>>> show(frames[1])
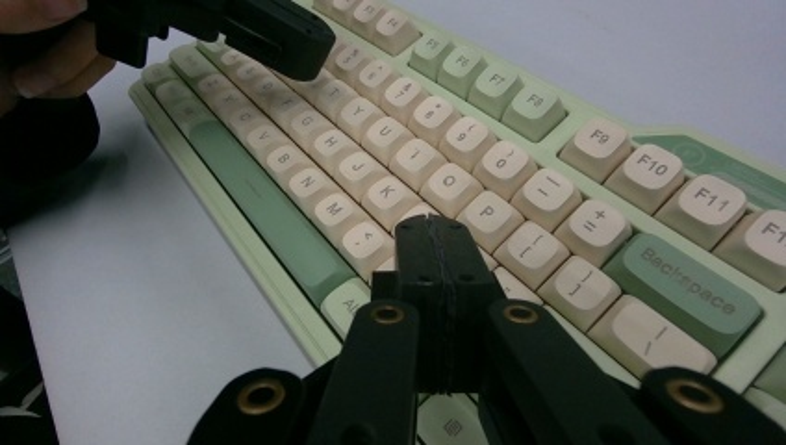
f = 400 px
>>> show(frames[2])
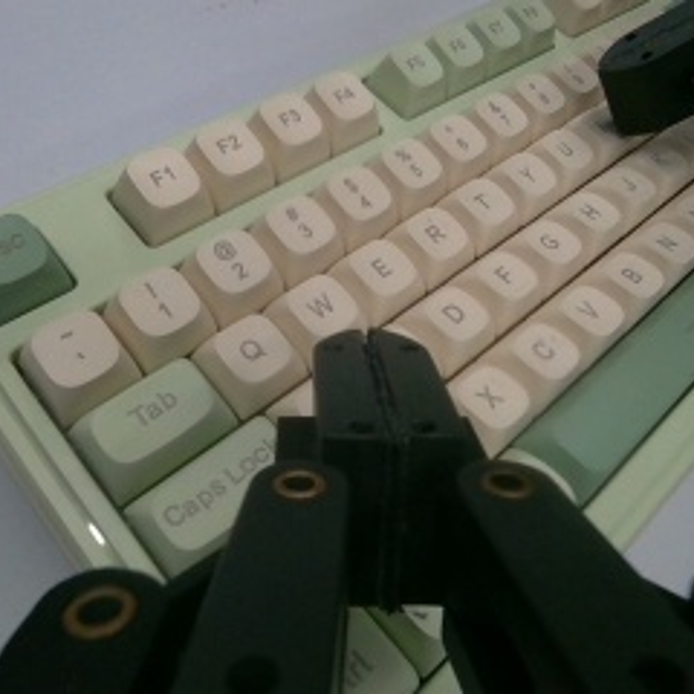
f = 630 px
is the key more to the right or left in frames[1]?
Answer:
right
